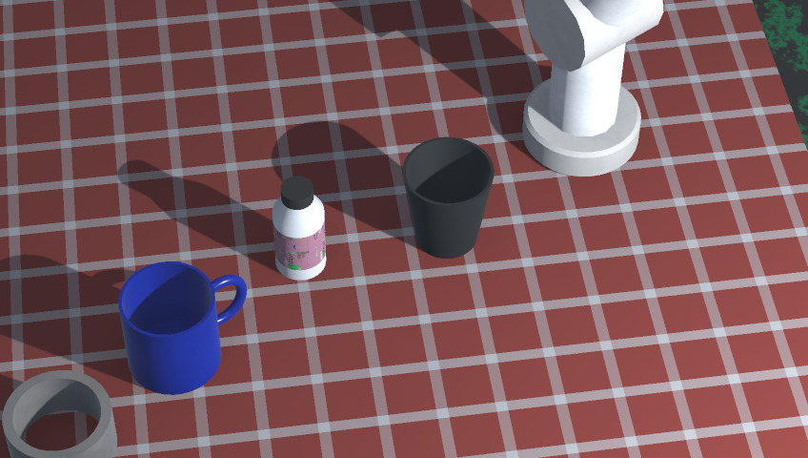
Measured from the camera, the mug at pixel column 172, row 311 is 1.87 m away.
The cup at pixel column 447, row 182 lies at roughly 1.94 m from the camera.
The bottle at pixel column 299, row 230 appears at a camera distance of 1.86 m.
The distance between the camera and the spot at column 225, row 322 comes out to 1.86 m.
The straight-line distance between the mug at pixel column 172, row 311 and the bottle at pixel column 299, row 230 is 0.14 m.
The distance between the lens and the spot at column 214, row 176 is 2.00 m.
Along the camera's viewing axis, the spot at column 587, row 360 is 1.86 m out.
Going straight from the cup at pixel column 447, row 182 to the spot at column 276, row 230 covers 0.18 m.
